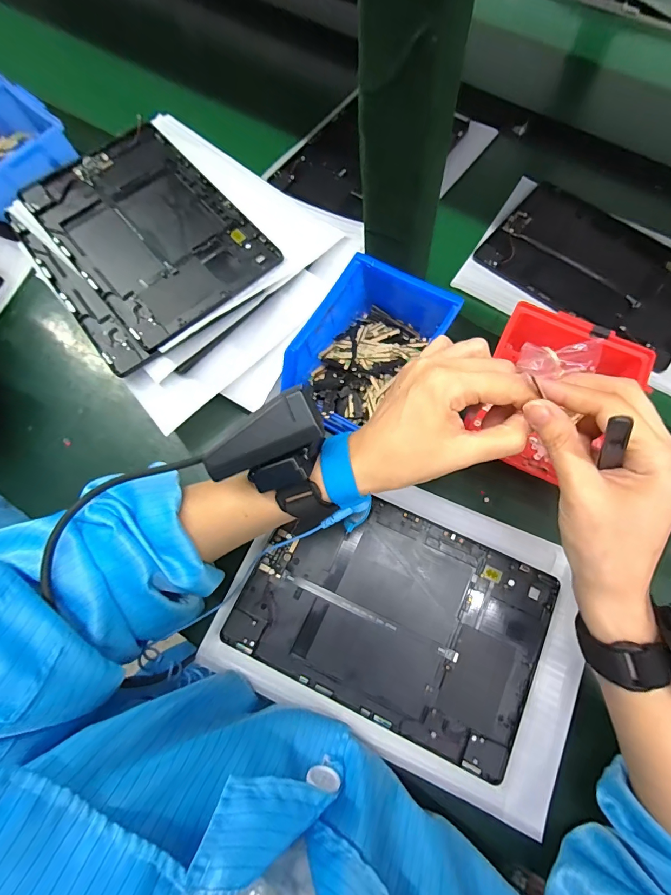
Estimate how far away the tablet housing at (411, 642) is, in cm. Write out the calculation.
Opposite edges: (260, 560), (528, 694)
True size ≈ 24.6 cm
Apparent size = √((528 − 260)² + (694 − 560)²) = 300 px
Focal length ≈ 390 px
Distance = focal length × true size ÷ apparent size = 390 × 24.6 ÷ 300 = 32.0 cm
